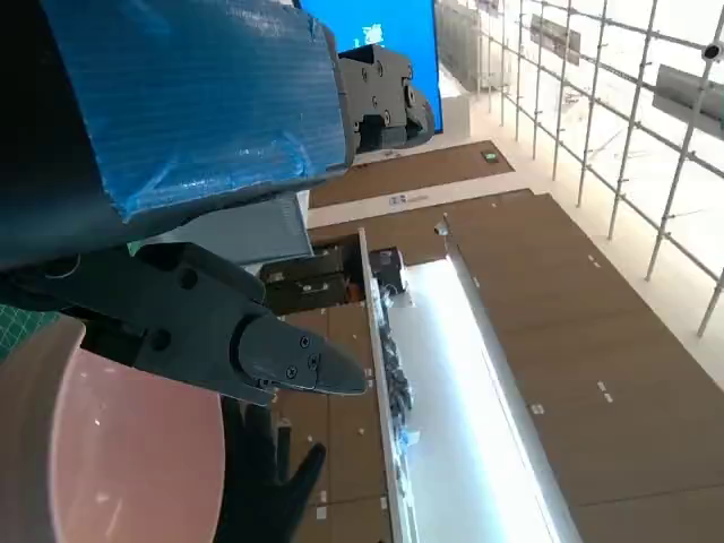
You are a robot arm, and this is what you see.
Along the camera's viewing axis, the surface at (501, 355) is 2.34 m out.
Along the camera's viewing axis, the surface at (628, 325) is 2.31 m out.
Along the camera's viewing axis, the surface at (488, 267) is 2.87 m out.
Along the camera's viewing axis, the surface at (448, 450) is 2.17 m out.
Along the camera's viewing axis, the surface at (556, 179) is 3.78 m out.
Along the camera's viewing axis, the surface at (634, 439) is 1.85 m out.
